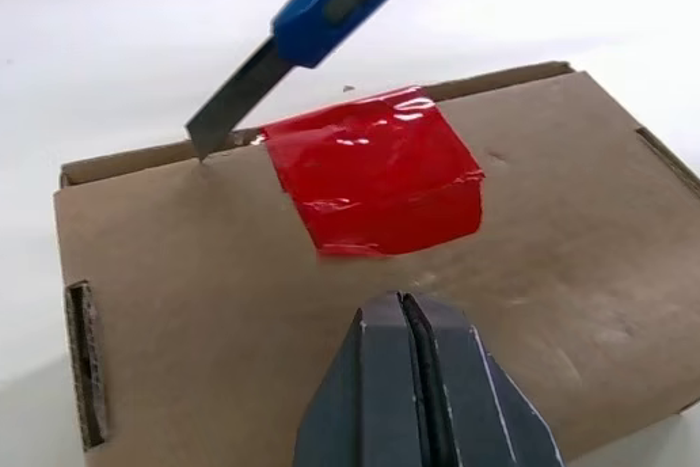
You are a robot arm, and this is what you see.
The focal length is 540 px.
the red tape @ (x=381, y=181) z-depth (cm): 13.0
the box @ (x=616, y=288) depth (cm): 11.9
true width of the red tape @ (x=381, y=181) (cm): 4.7
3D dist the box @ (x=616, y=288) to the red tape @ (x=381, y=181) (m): 0.059
